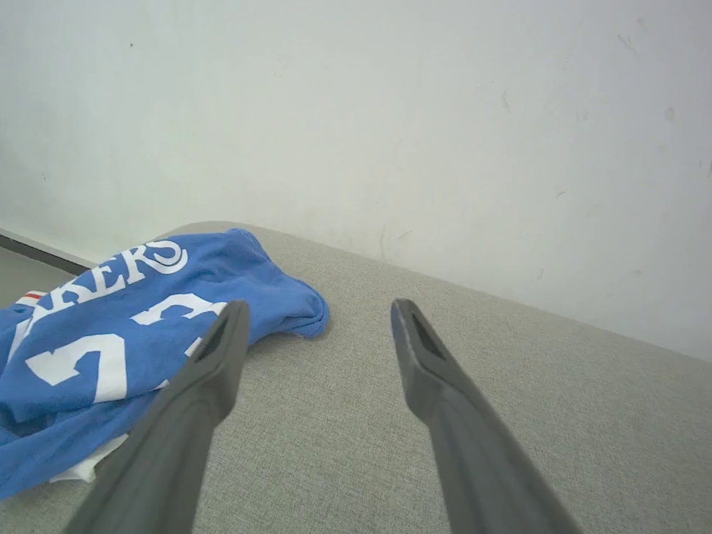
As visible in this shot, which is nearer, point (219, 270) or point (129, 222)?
point (219, 270)

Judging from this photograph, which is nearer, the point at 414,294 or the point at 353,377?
the point at 353,377

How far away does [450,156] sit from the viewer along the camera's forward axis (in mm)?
579

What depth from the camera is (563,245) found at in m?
0.59

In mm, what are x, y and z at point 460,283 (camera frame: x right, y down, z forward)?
(187, 30, 674)

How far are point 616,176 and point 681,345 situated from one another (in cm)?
31.1

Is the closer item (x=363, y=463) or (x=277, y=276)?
(x=363, y=463)

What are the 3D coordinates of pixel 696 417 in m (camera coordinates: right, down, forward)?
(0.306, 0.135, 0.338)

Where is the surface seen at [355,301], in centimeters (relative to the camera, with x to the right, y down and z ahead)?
(-0.1, 3.7, 39.9)

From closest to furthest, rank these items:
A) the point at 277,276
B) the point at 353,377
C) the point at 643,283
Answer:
the point at 353,377 < the point at 277,276 < the point at 643,283

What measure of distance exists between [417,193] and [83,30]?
72.3cm

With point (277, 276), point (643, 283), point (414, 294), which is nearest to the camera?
point (277, 276)

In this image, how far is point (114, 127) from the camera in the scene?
0.75 metres

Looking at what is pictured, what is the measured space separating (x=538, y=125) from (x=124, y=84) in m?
0.75

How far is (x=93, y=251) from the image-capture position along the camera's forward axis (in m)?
0.96

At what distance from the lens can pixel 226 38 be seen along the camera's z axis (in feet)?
1.94

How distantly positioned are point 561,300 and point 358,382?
48.0 cm

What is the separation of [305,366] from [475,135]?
0.43 meters

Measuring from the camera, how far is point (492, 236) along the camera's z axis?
2.033 ft

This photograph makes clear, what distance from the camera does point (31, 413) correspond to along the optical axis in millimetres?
202

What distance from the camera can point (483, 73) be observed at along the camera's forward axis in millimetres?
514

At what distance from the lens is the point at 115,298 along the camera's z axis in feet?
0.91

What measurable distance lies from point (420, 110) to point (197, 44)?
0.41 m
